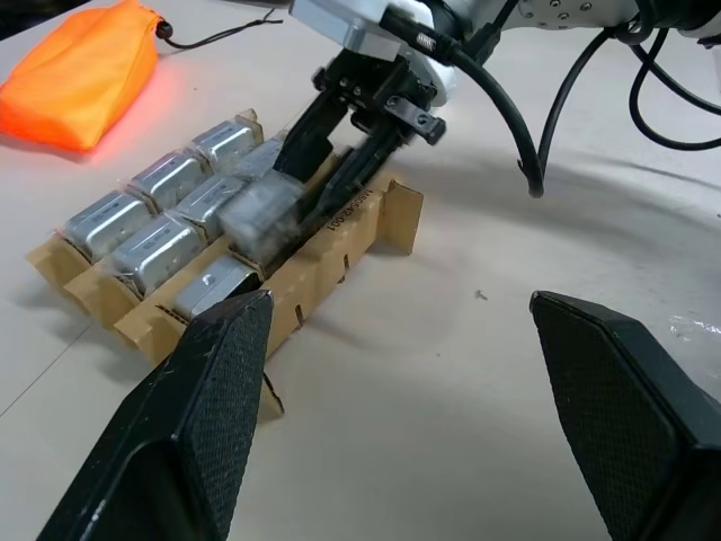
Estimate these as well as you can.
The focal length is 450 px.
How far is the point at <219, 481> to the cardboard divider tray near <357, 230> in mm? Use a full sentence.
The straight-line distance between the point at <219, 481> and the cardboard divider tray near <357, 230> is 203 mm.
what is distance of the cardboard divider tray near <357, 230> to the camera
Give it in mm. Use a full sentence.
The distance between the lens and the cardboard divider tray near <357, 230> is 262 mm.
Which of these is closer to the viewer: the point at <149, 407> or the point at <550, 231>? Use a full sentence.
In this photo, of the point at <149, 407> and the point at <550, 231>, the one closer to the camera is the point at <149, 407>.
Relative to the camera, is the point at <292, 244> nearer than the point at <219, 399>?
no
Taking 100 mm as the threshold, is the point at <219, 481> beyond it from the camera?
no
If I'm looking through this camera, how far away is the point at <95, 329> in mm? Use a full sentence.
From where the picture was taken, the point at <95, 329> is about 256 mm away.
What's the range from the camera to the point at <454, 363> in mm? Use a full sentence.
The point at <454, 363> has a depth from the camera of 241 mm.
How far is the point at <550, 231> located from the point at <149, 407> in mm? Use a full sentence.
The 3D distance between the point at <550, 231> and the point at <149, 407> comes to 298 mm.
